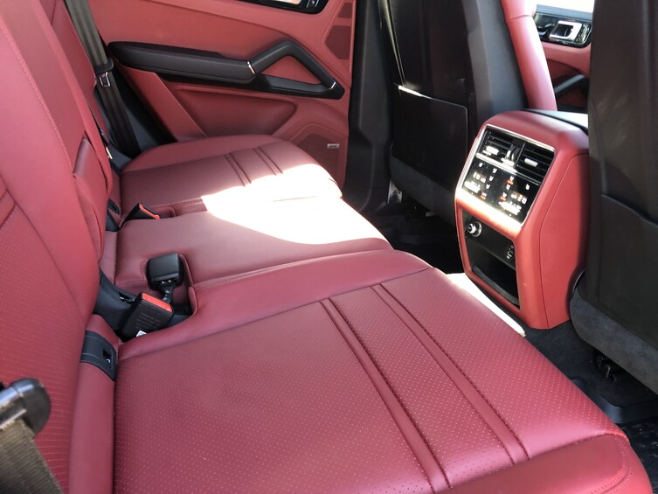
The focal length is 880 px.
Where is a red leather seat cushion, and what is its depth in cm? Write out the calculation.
Position in the image: (356, 396)
Edges: (120, 392), (622, 435)
Apparent span = √((622 − 120)² + (435 − 392)²) = 504 px
True span ≈ 51.5 cm
Distance from the camera = focal length × true span / apparent span = 880 × 51.5 / 504 = 89.9 cm
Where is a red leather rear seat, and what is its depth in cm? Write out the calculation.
Position in the image: (239, 240)
Edges: (106, 255), (373, 226)
Apparent span = √((373 − 106)² + (255 − 226)²) = 269 px
True span ≈ 37.7 cm
Distance from the camera = focal length × true span / apparent span = 880 × 37.7 / 269 = 123.3 cm
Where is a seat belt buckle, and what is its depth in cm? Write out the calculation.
Position in the image: (146, 316)
Edges: (119, 334), (168, 303)
Apparent span = √((168 − 119)² + (334 − 303)²) = 58 px
True span ≈ 6.9 cm
Distance from the camera = focal length × true span / apparent span = 880 × 6.9 / 58 = 104.7 cm
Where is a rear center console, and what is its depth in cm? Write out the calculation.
Position in the image: (525, 213)
Edges: (525, 112), (529, 325)
Apparent span = √((529 − 525)² + (325 − 112)²) = 213 px
True span ≈ 29.8 cm
Distance from the camera = focal length × true span / apparent span = 880 × 29.8 / 213 = 123.1 cm
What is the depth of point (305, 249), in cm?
119.7
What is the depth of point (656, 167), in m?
0.98
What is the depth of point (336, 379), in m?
0.92
